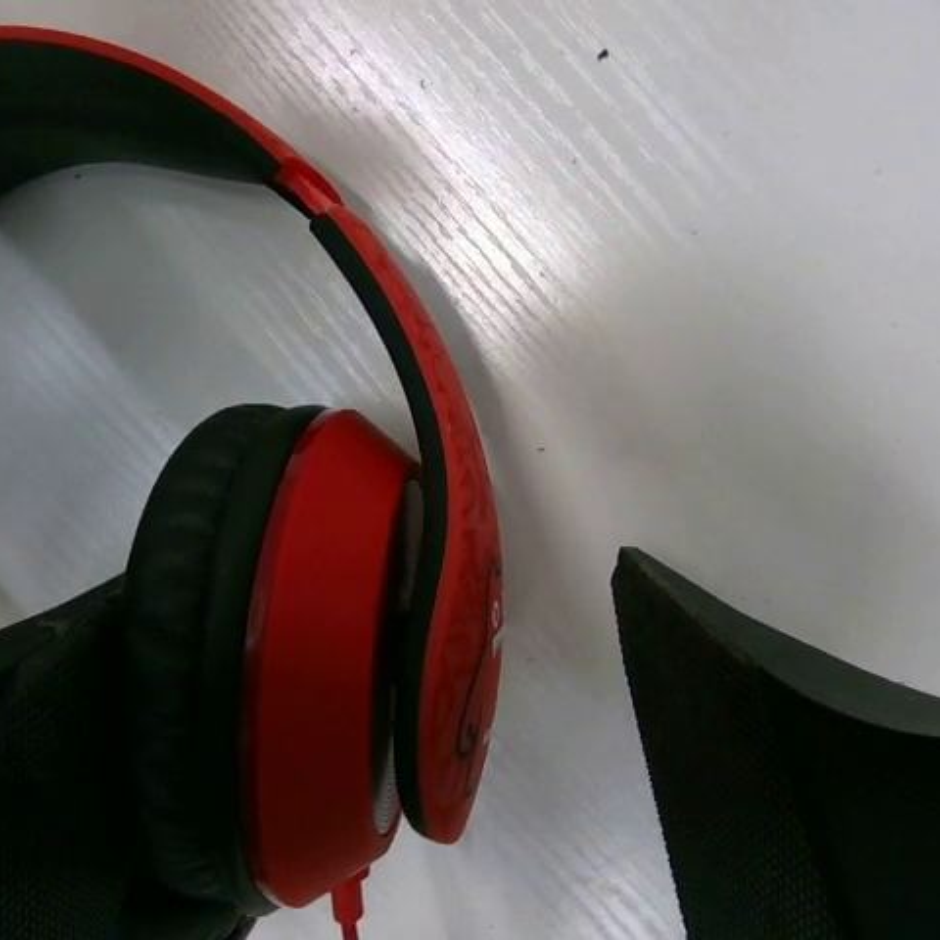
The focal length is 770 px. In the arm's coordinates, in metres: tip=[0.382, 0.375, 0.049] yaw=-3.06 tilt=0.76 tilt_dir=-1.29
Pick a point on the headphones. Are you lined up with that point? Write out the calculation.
Headphones: at (298, 625)
Going straight down, the gripper lands at: (406, 563)
Offset right in the image ≈ -0.005 m
Offset up in the image ≈ 0.002 m
Image right, in the arm's axes = (cos(yaw), sin(yaw)) = (cos(-3.06), sin(-3.06)) = (-0.997, -0.082)
Image up, in the arm's axes = (-sin(yaw), cos(yaw)) = (0.082, -0.997)
Move = offset right * image right + offset up * image up = -0.005 * (-0.997, -0.082) + 0.002 * (0.082, -0.997) = (0.005, -0.002) m
New position = tip + move = (0.382, 0.375) + (0.005, -0.002) = (0.387, 0.373) m
Length of the move = sqrt(0.005^2 + (-0.002)^2) = 0.005 m
Lined up (within 0.02 m)? 0.005 < 0.02, so yes
